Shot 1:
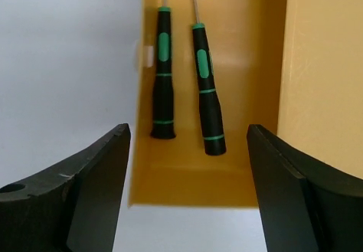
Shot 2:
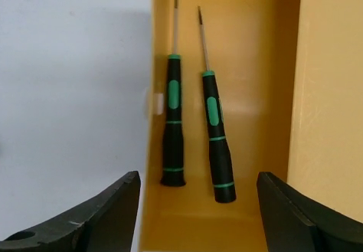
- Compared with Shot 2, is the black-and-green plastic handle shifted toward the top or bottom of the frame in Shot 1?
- Top.
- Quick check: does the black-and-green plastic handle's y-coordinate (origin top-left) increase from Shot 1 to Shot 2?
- Yes.
